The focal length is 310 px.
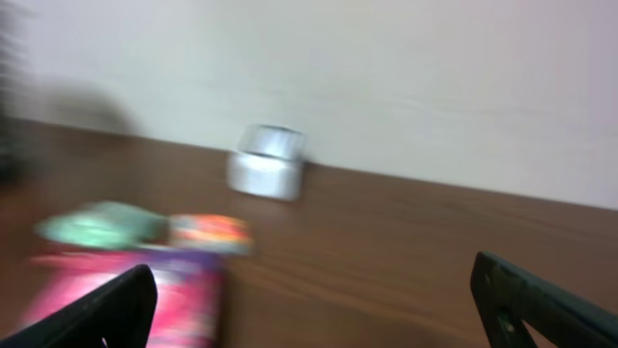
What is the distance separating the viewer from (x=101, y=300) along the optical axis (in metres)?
0.069

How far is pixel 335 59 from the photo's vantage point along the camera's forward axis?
0.565 meters

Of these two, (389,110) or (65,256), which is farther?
(389,110)

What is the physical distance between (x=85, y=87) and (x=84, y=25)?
0.467ft

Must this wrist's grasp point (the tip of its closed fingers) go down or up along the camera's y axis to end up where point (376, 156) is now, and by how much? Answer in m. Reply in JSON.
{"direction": "up", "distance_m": 0.067}

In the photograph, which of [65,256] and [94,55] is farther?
[94,55]

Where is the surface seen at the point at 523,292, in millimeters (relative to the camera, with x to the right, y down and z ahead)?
(52, 29, 74)

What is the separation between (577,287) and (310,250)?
0.320 meters

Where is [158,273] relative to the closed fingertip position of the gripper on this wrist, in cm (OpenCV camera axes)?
(-12.9, 5.3, 17.8)

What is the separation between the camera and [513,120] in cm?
52.3

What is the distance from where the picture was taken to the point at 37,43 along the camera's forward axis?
73.7cm

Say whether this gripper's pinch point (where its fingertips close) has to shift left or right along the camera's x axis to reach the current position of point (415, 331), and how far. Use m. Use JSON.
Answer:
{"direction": "right", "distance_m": 0.107}

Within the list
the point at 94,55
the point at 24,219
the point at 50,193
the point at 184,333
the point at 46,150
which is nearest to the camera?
the point at 184,333

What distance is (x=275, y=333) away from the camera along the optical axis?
295mm

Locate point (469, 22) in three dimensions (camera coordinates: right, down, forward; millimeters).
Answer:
(258, -236, 489)

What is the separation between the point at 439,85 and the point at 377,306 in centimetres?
38.8

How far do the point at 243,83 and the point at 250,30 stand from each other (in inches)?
3.96

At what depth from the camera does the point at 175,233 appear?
425 millimetres

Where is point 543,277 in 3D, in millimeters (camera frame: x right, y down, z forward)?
(290, 129, 379)

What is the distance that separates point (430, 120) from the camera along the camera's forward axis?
0.561 metres

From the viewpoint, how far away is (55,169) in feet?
1.905

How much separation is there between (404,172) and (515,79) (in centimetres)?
23.7

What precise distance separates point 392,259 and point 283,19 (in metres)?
0.448

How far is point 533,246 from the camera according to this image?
43.4 centimetres

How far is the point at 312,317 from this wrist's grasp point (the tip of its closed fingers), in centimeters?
24.4

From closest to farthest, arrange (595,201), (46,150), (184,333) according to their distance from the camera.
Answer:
(184,333) < (595,201) < (46,150)

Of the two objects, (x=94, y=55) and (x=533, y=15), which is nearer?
(x=533, y=15)
